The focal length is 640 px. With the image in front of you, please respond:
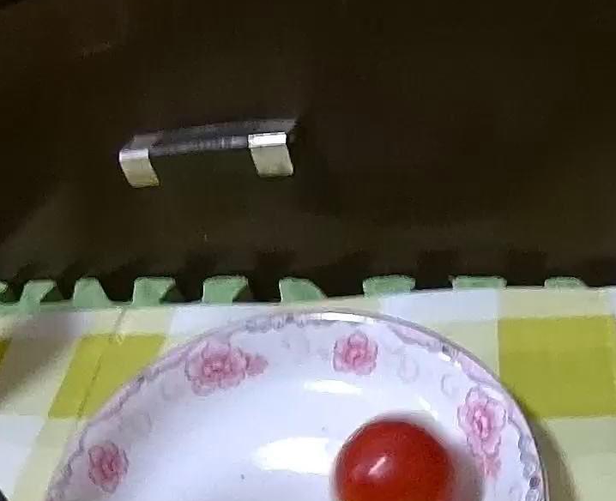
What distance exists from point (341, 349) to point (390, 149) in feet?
0.317

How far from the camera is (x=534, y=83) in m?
0.258

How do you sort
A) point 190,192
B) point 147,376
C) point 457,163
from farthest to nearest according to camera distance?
point 190,192, point 457,163, point 147,376

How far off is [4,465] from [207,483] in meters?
0.121

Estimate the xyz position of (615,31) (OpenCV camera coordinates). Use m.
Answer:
(0.121, -0.097, 0.233)

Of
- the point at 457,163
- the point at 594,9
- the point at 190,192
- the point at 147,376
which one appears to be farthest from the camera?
the point at 190,192

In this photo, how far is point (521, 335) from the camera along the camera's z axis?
277 millimetres

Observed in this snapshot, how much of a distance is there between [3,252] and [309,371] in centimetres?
25.5

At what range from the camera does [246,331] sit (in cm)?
27.5

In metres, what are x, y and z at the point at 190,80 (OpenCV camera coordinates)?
(-0.058, -0.084, 0.301)

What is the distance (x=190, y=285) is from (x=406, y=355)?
0.164m

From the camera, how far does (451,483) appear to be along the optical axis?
0.200 m

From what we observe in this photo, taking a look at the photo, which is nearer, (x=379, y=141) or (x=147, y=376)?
(x=147, y=376)

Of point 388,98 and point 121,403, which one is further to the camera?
point 388,98

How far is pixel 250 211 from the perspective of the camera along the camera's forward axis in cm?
33.6

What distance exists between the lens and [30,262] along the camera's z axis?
401mm

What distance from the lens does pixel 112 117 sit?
0.323m

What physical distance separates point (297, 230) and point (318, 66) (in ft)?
0.297

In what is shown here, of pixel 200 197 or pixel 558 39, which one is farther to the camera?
pixel 200 197

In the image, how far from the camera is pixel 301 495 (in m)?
0.232

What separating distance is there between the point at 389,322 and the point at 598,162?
12.1cm

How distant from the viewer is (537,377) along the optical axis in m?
0.258

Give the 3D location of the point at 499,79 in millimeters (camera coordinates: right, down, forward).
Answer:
(79, -76, 262)
